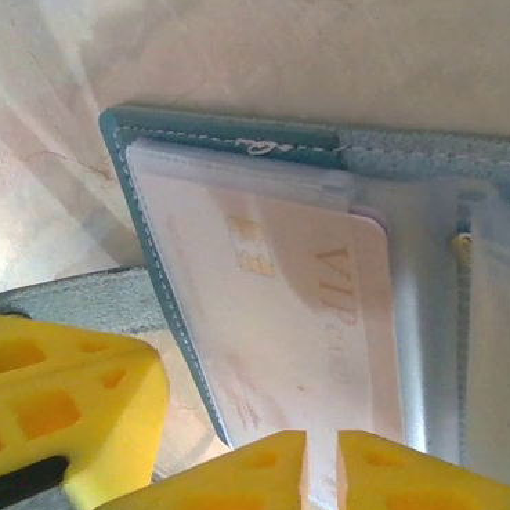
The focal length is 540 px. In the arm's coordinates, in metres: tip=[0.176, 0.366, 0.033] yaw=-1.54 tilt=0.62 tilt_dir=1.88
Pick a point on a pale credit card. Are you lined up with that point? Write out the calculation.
Pale credit card: at (284, 286)
Going straight down, the gripper lands at: (357, 410)
Error right in the picture ≈ -0.016 m
Error up in the picture ≈ 0.022 m
Picture right, in the arm's axes = (cos(yaw), sin(yaw)) = (cos(-1.54), sin(-1.54)) = (0.031, -1.000)
Picture up, in the arm's axes = (-sin(yaw), cos(yaw)) = (1.000, 0.031)
Move = error right × picture right + error up × picture up = -0.016 × (0.031, -1.000) + 0.022 × (1.000, 0.031) = (0.022, 0.017) m
New position = tip + move = (0.176, 0.366) + (0.022, 0.017) = (0.198, 0.383) m
Distance to move = √(0.022² + 0.017²) = 0.028 m
Lined up (within 0.02 m)? 0.028 ≥ 0.02, so no
